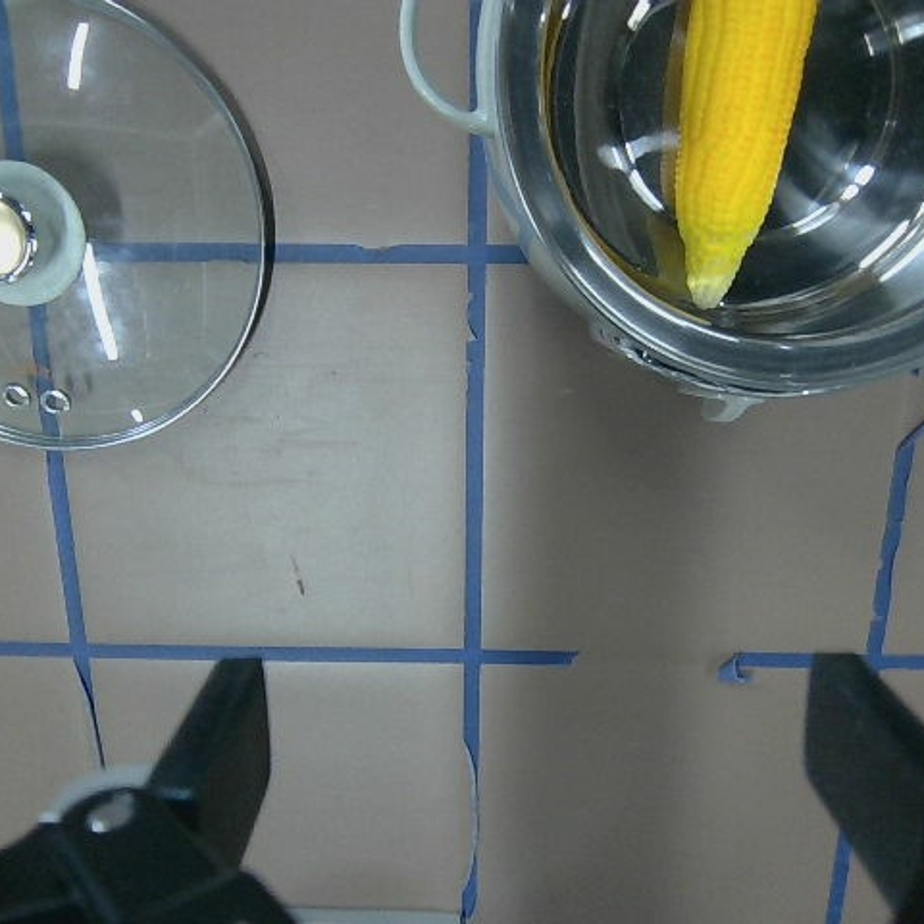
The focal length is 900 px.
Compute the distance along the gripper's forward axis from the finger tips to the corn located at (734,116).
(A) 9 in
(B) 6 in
(A)
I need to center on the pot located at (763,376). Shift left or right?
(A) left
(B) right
(B)
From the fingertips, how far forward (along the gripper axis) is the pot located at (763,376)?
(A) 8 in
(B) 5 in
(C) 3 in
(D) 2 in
(A)
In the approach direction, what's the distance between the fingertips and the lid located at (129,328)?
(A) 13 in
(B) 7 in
(A)
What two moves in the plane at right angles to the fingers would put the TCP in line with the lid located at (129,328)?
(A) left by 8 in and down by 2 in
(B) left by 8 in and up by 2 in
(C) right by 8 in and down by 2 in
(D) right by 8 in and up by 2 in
(B)
